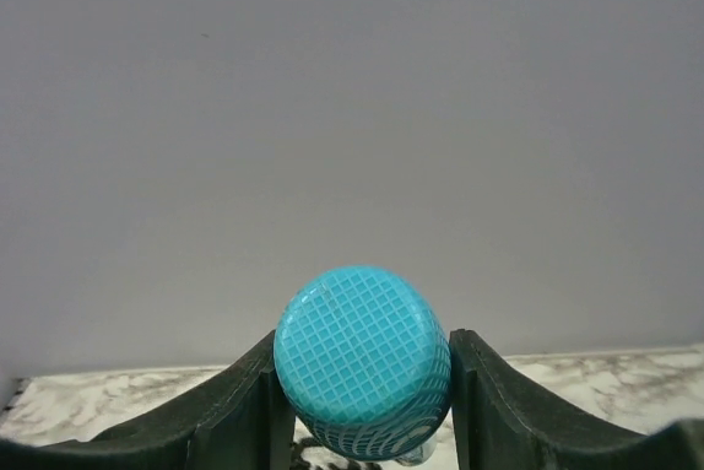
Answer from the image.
What depth would a depth sensor at the camera report for the blue microphone at pixel [361, 350] (centimeters)? No need to be exact. Leave out the unit.
Answer: 11
Let's figure out how wide the blue microphone at pixel [361, 350] is. [centimeters] No need to be exact. Leave out the unit.
Answer: 4
